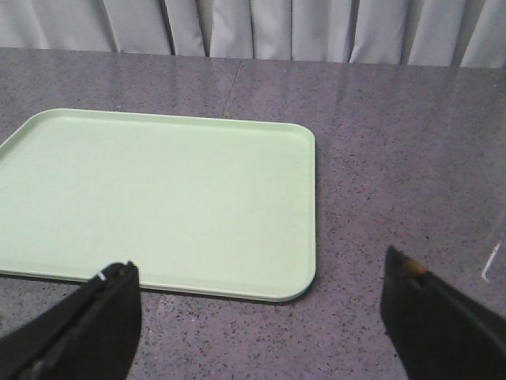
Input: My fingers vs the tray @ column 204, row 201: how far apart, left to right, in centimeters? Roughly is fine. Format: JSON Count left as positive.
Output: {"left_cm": 5}
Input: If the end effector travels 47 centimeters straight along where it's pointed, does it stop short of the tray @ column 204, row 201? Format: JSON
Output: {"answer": false}
